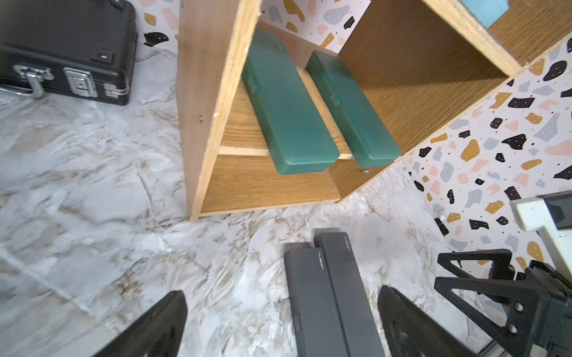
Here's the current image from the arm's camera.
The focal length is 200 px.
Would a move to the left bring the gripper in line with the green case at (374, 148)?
No.
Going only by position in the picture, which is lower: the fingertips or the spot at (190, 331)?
In the picture, the spot at (190, 331) appears lower than the fingertips.
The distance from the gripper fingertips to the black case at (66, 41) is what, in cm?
Looks like 43.1 centimeters.
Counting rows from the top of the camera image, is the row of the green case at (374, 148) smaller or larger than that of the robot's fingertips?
The row number is smaller for the green case at (374, 148).
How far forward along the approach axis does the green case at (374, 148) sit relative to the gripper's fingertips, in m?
Close to 0.185 meters.
